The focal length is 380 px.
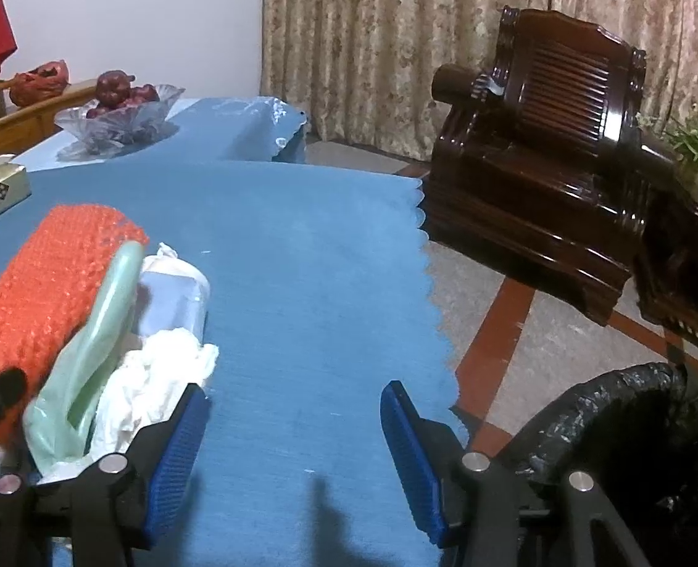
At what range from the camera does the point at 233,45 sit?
195.8 centimetres

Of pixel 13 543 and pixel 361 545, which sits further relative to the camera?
pixel 361 545

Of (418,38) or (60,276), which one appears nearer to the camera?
(60,276)

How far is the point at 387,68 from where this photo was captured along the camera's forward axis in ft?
6.212

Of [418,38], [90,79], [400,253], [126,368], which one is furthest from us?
[418,38]

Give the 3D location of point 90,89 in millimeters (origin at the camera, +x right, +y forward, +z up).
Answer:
(-932, 1035, 748)

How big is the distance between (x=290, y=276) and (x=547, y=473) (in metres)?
0.236

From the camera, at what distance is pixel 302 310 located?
278mm

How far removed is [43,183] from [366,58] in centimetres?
194.9

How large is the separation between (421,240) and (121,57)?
1862 millimetres

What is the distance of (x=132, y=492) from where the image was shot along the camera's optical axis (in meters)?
0.059

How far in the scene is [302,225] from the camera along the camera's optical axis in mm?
373

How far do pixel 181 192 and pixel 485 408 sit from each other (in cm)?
76.2

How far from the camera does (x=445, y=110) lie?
1879 millimetres

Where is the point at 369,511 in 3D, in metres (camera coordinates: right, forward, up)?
(0.014, 0.164, -0.112)

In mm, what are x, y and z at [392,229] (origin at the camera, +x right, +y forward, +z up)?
(45, 384, 55)

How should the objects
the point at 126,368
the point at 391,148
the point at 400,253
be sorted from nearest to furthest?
the point at 126,368 < the point at 400,253 < the point at 391,148

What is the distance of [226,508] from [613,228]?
1.221 metres

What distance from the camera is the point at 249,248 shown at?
335 mm

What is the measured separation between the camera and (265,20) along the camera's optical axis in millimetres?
2039

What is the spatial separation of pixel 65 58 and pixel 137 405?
6.027ft

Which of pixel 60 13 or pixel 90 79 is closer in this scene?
pixel 60 13

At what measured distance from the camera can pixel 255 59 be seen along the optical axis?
7.097ft
